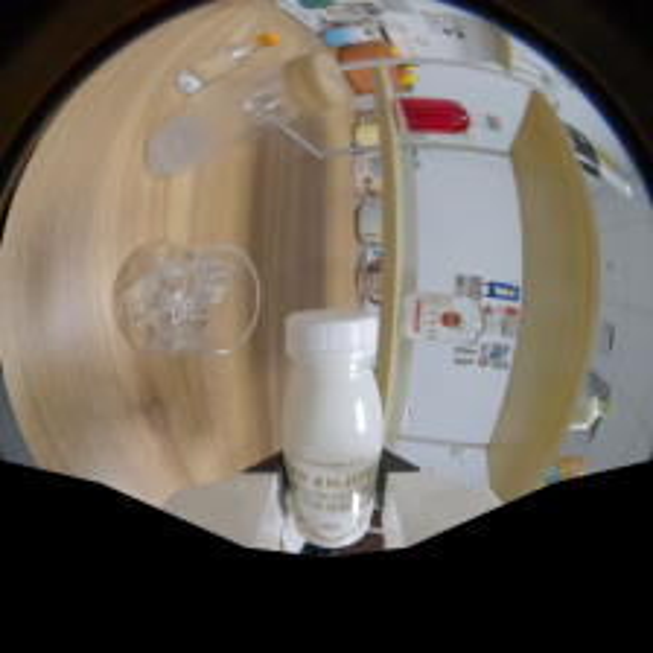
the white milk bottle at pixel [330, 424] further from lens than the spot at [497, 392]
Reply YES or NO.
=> NO
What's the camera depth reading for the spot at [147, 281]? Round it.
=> 12 cm.
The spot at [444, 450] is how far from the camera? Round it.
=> Roughly 199 cm.
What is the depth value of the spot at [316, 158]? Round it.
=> Close to 36 cm.
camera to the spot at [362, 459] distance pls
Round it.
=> Depth: 9 cm.
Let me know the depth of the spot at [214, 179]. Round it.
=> 19 cm, roughly.
